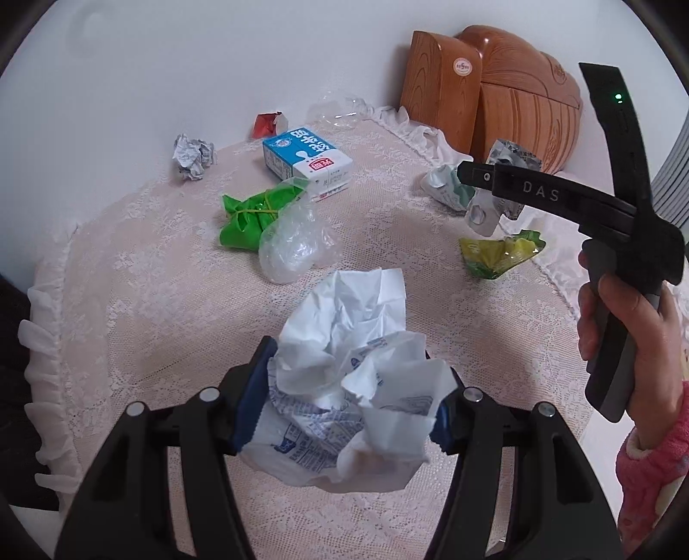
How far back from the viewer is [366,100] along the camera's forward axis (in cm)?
41.7

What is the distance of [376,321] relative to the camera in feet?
0.370

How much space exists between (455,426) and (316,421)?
4.8 cm

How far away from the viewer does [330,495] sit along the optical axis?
143mm

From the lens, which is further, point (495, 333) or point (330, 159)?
point (330, 159)

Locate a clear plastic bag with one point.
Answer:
(293,246)

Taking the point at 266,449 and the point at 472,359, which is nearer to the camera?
the point at 266,449

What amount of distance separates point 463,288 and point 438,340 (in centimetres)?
6.4

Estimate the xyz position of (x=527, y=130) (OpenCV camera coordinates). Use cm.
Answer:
(52.7, -41.9, 51.2)

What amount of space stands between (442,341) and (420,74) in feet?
1.443

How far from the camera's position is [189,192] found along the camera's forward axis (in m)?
0.298

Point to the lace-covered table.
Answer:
[172, 280]

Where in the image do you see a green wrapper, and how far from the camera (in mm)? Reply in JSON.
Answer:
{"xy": [247, 216], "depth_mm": 225}

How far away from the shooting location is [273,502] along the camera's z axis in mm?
137

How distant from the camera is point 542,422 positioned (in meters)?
0.055

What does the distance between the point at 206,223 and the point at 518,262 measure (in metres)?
0.342

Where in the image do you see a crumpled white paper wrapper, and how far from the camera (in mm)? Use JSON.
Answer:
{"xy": [353, 375], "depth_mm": 86}

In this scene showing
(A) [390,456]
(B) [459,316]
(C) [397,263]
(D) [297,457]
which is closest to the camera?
(A) [390,456]

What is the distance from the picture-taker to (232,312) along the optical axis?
0.218 meters

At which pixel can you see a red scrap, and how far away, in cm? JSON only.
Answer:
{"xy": [267, 125], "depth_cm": 33.6}

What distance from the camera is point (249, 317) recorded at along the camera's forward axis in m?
0.217

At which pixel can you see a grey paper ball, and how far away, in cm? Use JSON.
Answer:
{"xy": [193, 157], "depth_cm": 27.7}

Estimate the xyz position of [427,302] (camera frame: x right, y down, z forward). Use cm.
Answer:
(8.0, 2.0, 23.1)
